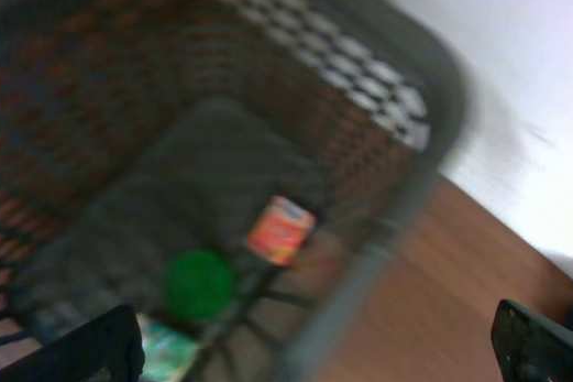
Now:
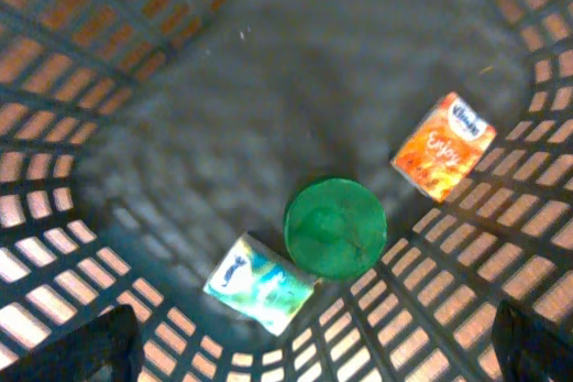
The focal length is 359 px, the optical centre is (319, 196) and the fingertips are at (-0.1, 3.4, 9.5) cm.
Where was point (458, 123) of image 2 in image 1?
[285, 214]
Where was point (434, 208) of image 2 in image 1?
[280, 270]
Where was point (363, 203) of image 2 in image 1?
[213, 263]
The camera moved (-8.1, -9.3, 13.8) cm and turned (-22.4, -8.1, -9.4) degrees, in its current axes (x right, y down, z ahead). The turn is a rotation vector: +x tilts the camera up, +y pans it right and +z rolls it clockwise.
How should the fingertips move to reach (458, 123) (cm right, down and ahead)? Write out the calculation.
Same point in image 1: (285, 214)
Lens distortion: small
Without the rotation = (285, 214) rotated by (22.4, 8.1, 9.4) degrees = (345, 67)
Parallax in x = 345 - 458 = -113 px
Pixels from centre = 345 - 319 = 26 px
Depth = (focal length * move right - pixels from centre * move ahead) / parallax = (359 * (-8.1) - 26 * 13.8) / (-113) = (-2907.9 - 358.8) / (-113) = -3266.7 / (-113) = 28.9 cm
Right of the camera = (x - centre x) * depth / focal length = (458 - 319) * 28.9 / 359 = 11.2 cm
Down from the camera = (y - centre y) * depth / focal length = (123 - 196) * 28.9 / 359 = -5.9 cm
From the fingertips = (right, down, depth) - fingertips = (11.2, -5.9, 28.9) - (-0.1, 3.4, 9.5) = (11.3, -9.3, 19.4) cm
If I closed now, would that point be between the fingertips? no
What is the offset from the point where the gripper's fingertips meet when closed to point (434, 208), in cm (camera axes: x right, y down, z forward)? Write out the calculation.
Same point in image 1: (280, 270)
Lens distortion: small
Without the rotation = (280, 270) rotated by (22.4, 8.1, 9.4) degrees = (331, 125)
Parallax in x = 331 - 434 = -103 px
Pixels from centre = 331 - 319 = 12 px
Depth = (focal length * move right - pixels from centre * move ahead) / parallax = (359 * (-8.1) - 12 * 13.8) / (-103) = (-2907.9 - 165.6) / (-103) = -3073.5 / (-103) = 29.8 cm
Right of the camera = (x - centre x) * depth / focal length = (434 - 319) * 29.8 / 359 = 9.5 cm
Down from the camera = (y - centre y) * depth / focal length = (208 - 196) * 29.8 / 359 = 1.0 cm
From the fingertips = (right, down, depth) - fingertips = (9.5, 1.0, 29.8) - (-0.1, 3.4, 9.5) = (9.6, -2.4, 20.3) cm
If I closed now, would that point be between the fingertips? no
